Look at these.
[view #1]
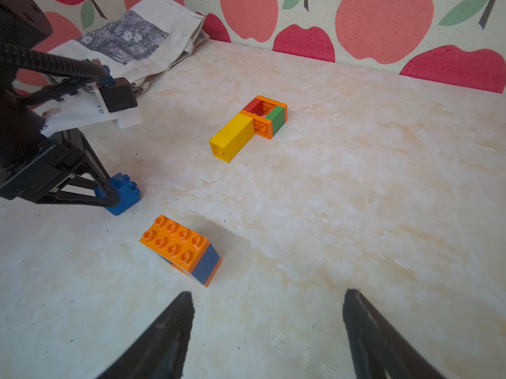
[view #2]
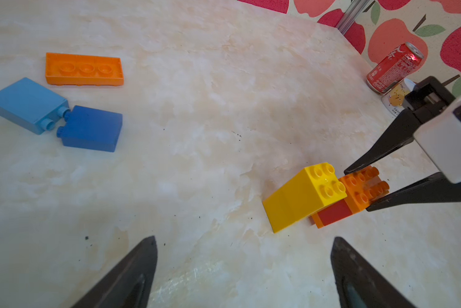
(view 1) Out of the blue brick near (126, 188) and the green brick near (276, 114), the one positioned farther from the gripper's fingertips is the green brick.
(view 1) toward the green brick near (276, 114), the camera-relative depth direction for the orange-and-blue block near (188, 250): farther
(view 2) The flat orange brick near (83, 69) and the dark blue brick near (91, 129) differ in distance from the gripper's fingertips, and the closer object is the dark blue brick.
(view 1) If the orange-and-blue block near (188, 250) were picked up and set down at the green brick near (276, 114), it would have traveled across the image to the right.
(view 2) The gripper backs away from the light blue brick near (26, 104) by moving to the right.
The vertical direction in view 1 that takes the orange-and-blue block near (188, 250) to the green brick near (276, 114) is up.
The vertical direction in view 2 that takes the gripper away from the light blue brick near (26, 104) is down.
